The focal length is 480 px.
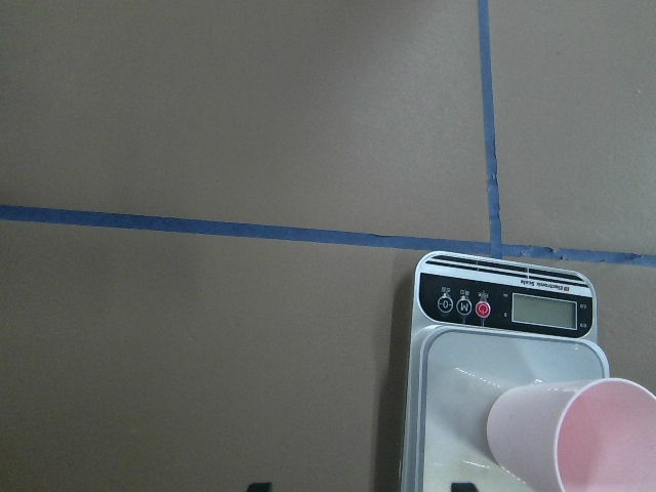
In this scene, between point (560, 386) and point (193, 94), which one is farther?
point (193, 94)

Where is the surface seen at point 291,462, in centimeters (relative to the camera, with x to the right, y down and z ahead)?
(-2.5, 14.4, 32.1)

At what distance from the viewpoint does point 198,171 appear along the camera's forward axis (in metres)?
0.347

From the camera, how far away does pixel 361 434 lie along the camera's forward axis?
1.096ft

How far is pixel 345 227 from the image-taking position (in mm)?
361

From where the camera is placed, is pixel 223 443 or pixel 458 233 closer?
pixel 223 443

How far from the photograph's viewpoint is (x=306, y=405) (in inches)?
13.01

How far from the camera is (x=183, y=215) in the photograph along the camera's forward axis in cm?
33.9

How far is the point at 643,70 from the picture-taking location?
448mm

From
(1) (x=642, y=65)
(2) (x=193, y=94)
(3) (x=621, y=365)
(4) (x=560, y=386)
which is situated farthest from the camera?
(1) (x=642, y=65)

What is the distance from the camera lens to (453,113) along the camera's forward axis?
398 millimetres

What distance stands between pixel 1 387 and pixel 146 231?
0.131 m

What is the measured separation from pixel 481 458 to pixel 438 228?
0.548 ft

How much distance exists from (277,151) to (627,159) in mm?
313

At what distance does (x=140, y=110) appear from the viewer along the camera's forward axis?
347mm

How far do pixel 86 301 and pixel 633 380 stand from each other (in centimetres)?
42.0

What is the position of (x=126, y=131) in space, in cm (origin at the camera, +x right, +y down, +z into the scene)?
(-14.5, -8.4, 34.2)

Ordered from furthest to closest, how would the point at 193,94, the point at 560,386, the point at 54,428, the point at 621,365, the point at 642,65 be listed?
the point at 642,65 > the point at 621,365 > the point at 193,94 > the point at 54,428 > the point at 560,386

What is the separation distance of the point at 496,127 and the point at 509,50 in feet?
0.253

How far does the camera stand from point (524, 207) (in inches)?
15.54

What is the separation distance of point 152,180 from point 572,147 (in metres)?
0.349

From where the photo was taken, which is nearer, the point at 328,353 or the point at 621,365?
the point at 328,353

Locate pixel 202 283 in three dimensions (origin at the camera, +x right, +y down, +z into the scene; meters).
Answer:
(-0.088, 0.024, 0.332)
